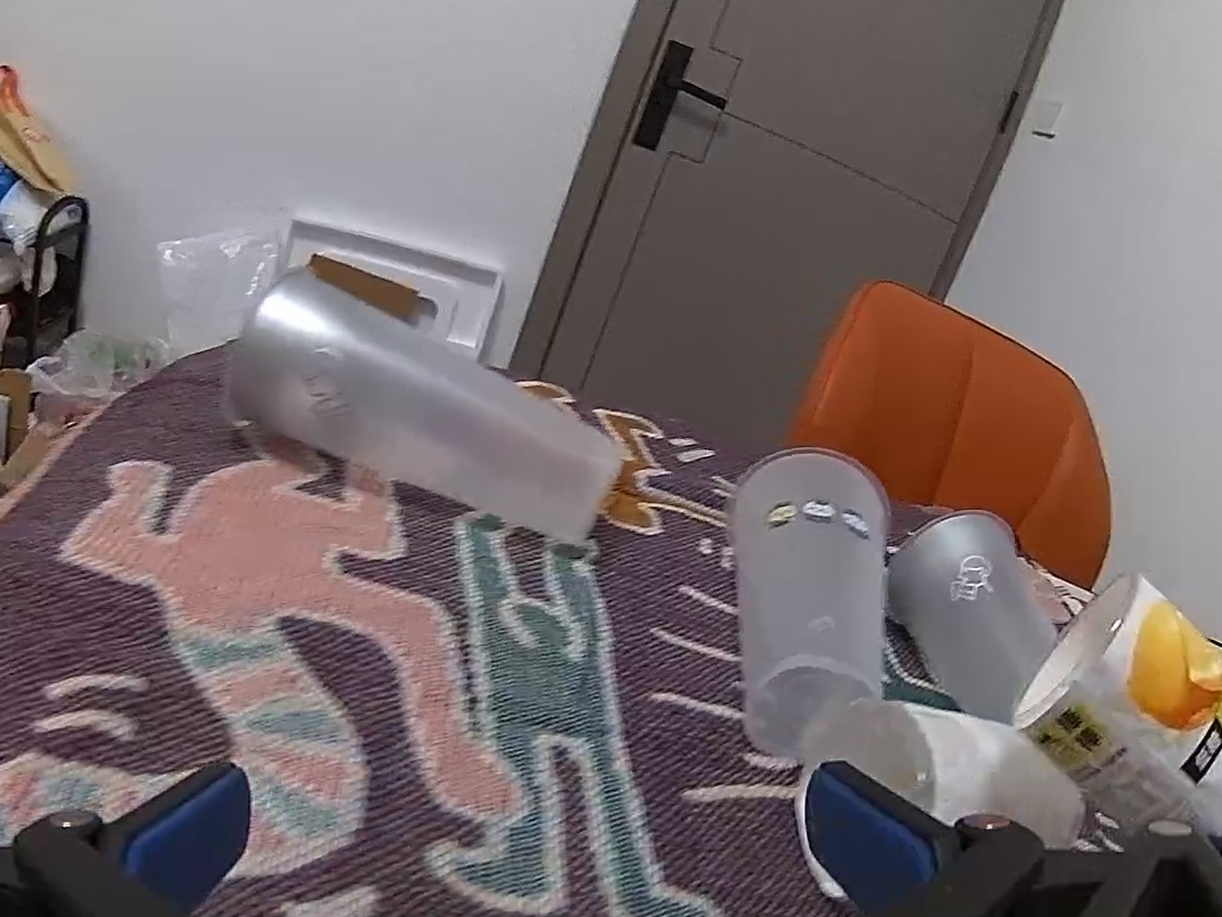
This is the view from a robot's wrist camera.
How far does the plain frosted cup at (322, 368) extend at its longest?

7.2 inches

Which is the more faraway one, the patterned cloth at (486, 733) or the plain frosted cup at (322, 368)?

the plain frosted cup

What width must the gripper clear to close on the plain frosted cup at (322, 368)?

2.7 inches

